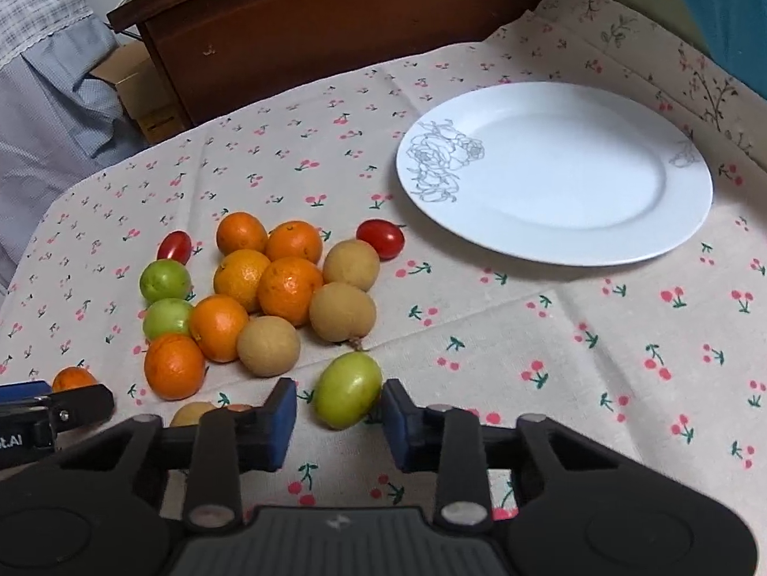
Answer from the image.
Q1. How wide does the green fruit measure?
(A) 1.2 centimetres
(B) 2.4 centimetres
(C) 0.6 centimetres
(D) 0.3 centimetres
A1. (B) 2.4 centimetres

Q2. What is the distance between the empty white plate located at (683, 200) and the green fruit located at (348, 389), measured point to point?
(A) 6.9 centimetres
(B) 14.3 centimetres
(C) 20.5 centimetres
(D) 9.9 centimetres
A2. (C) 20.5 centimetres

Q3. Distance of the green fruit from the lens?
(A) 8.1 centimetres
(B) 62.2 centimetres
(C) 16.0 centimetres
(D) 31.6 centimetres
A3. (C) 16.0 centimetres

